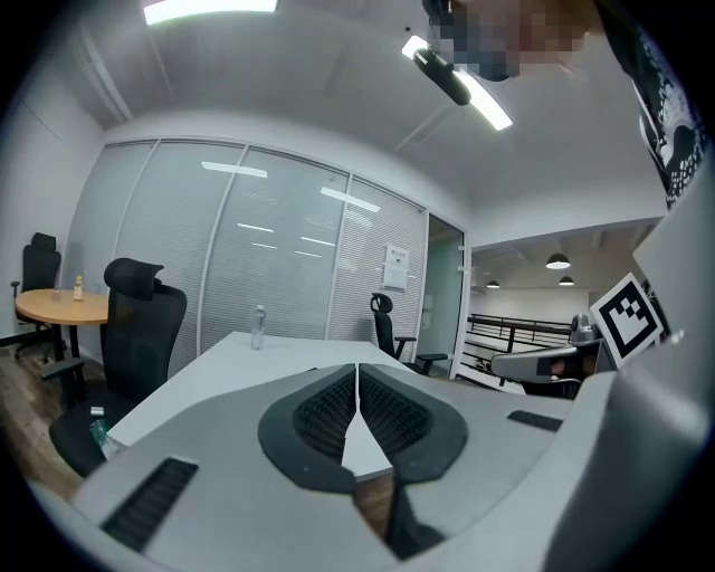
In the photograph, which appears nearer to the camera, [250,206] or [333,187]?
[250,206]

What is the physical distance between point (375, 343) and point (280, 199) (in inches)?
65.05

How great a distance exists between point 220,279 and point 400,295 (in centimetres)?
171.0

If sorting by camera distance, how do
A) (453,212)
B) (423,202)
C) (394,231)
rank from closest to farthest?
1. (394,231)
2. (423,202)
3. (453,212)

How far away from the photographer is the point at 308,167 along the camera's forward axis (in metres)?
1.453

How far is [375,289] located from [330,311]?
51.0 centimetres

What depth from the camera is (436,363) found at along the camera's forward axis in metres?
2.184

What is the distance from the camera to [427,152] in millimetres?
2106

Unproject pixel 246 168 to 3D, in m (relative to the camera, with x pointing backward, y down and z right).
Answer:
(-1.222, -1.071, -1.010)

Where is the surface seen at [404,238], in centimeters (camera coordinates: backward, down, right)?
(-184.5, -50.9, 57.1)

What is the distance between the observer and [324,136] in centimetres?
153.3

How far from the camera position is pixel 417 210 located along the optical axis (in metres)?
1.954

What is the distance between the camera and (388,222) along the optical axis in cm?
176.7

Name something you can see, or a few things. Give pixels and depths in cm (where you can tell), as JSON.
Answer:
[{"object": "table", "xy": [223, 363], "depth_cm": 53.8}, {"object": "clear bottle", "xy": [259, 327]}]

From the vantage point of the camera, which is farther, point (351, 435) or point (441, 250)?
point (441, 250)

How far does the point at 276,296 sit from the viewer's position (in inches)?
51.77

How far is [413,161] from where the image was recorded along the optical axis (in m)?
1.997

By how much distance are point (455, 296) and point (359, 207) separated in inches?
72.88
